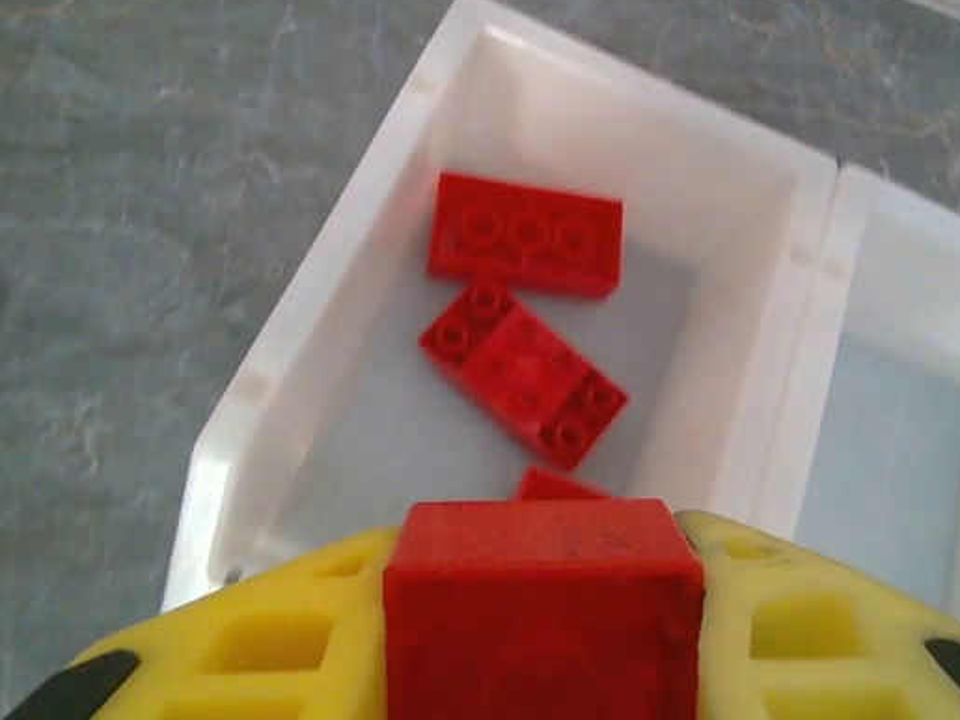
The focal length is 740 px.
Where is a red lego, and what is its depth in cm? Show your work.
Position in the image: (541, 618)
Edges: (386, 617), (699, 617)
Span in the image = 699 - 386 = 313 px
True span ≈ 2.7 cm
Depth = focal length · true span / span in the image = 740 · 2.7 / 313 = 6.4 cm
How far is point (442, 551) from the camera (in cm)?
6.6
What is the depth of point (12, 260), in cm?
23.3
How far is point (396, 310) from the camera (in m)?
0.247
